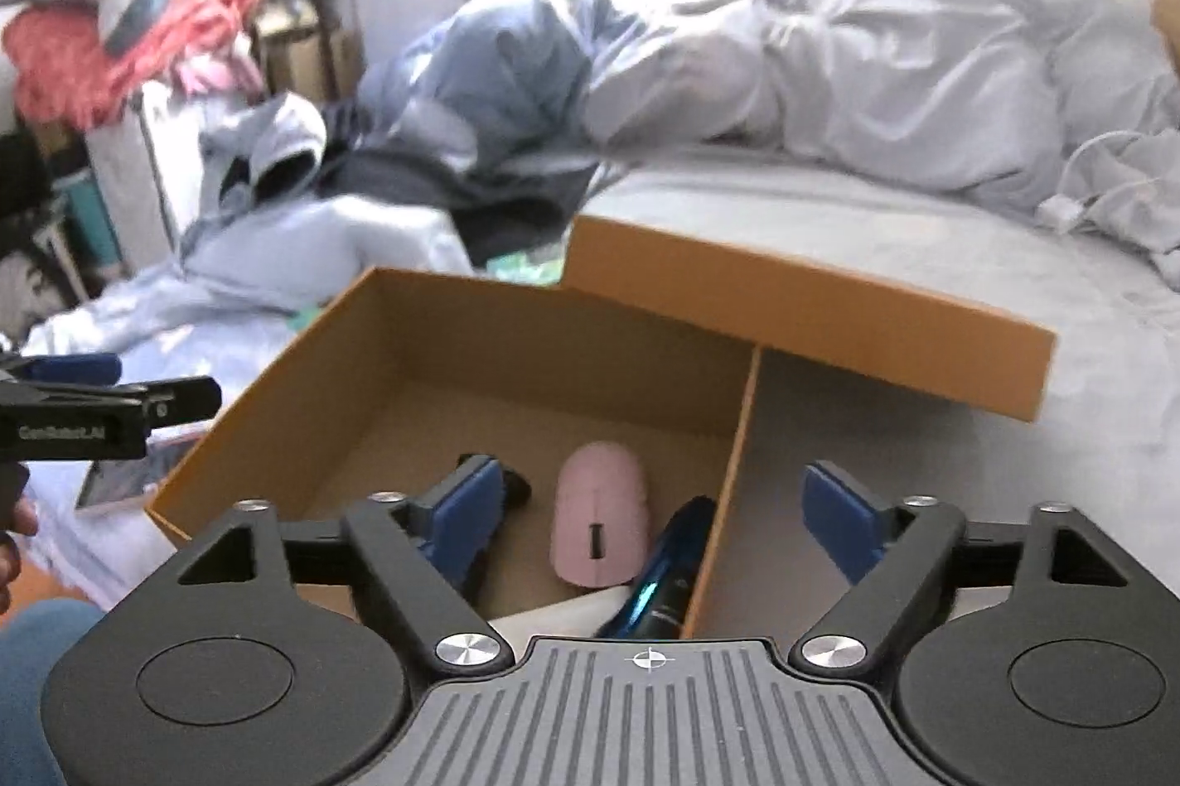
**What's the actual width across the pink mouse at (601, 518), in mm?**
55 millimeters

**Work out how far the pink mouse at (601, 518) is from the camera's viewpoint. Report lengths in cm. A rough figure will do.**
35 centimeters

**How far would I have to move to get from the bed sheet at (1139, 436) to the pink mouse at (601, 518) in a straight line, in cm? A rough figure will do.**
43 centimeters

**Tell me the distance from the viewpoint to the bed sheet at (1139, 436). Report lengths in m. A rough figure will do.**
0.39 meters

